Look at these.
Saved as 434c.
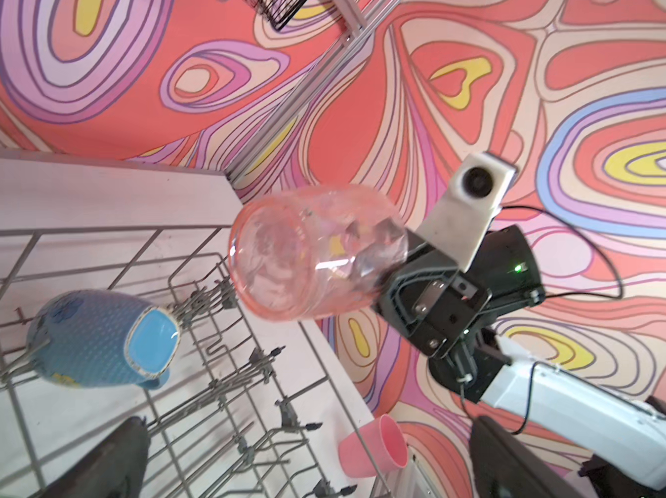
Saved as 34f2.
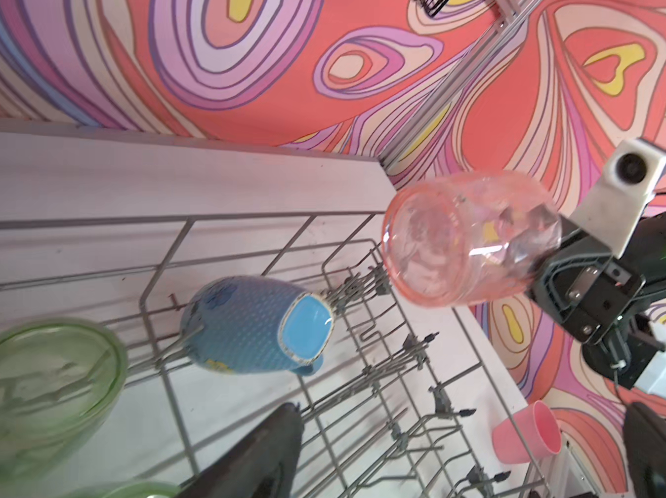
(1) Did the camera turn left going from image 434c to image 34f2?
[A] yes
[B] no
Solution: [A] yes
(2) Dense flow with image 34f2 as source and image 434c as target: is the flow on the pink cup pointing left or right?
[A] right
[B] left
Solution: [B] left
